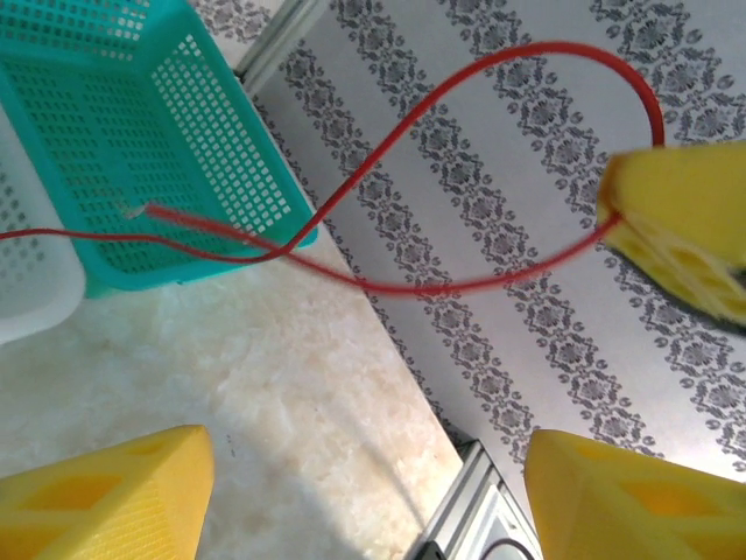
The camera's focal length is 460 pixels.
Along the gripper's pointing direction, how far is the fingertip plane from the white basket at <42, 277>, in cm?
20.5

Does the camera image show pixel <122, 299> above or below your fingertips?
above

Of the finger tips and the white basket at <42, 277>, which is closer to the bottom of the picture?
the finger tips

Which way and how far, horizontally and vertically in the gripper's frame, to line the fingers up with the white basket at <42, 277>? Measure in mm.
220 to the left and 58 down

